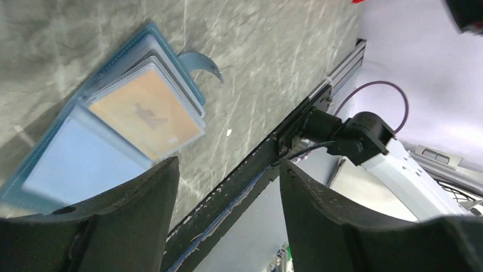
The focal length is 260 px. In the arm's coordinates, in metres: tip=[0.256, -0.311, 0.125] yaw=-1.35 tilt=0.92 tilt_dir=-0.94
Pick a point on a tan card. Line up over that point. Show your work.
Tan card: at (142, 109)
Where the gripper would land: (134, 111)
Gap right in the image ≈ 0.006 m
Gap up in the image ≈ 0.000 m
Image right, in the arm's axes = (cos(yaw), sin(yaw)) = (cos(-1.35), sin(-1.35)) = (0.219, -0.976)
Image up, in the arm's axes = (-sin(yaw), cos(yaw)) = (0.976, 0.219)
Move = gap right * image right + gap up * image up = 0.006 * (0.219, -0.976) + 0.000 * (0.976, 0.219) = (0.001, -0.006) m
Goal = tip + move = (0.256, -0.311) + (0.001, -0.006) = (0.257, -0.317) m
Distance to move = sqrt(0.001^2 + (-0.006)^2) = 0.006 m
Lined up already (within 0.02 m)? 0.006 < 0.02, so yes
